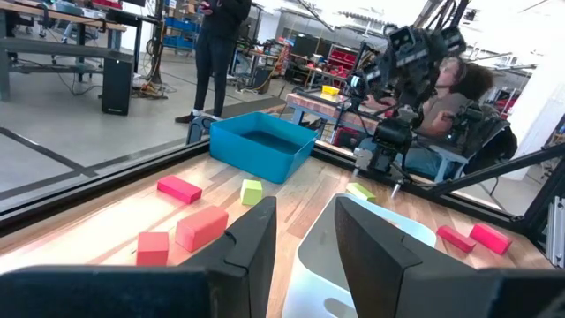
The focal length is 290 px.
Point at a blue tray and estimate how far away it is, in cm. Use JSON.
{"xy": [266, 151], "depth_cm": 54.6}
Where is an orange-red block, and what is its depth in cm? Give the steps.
Location: (200, 228)
Edges: (176, 241), (228, 215)
Size in the image = √((228 - 176)² + (241 - 215)²) = 58 px
Physical size ≈ 7.0 cm
Depth = focal length · physical size / size in the image = 290 · 7.0 / 58 = 35.0 cm
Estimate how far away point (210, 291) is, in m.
0.035
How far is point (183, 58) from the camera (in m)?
5.599
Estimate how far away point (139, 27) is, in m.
3.603
